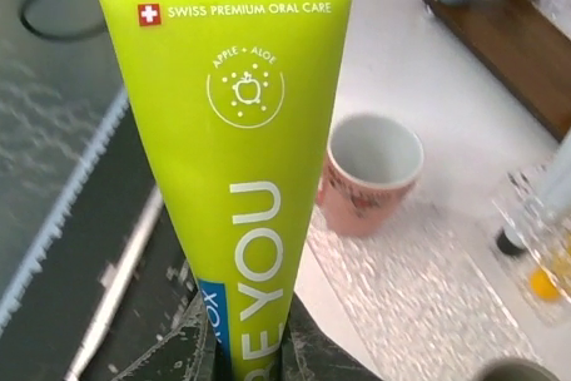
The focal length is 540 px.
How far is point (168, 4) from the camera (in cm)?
8.6
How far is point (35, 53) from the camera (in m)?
0.523
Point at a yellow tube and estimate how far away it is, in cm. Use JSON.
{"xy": [224, 11], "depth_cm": 8.8}
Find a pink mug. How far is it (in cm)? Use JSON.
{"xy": [372, 168], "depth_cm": 41.3}
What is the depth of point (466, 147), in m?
0.503
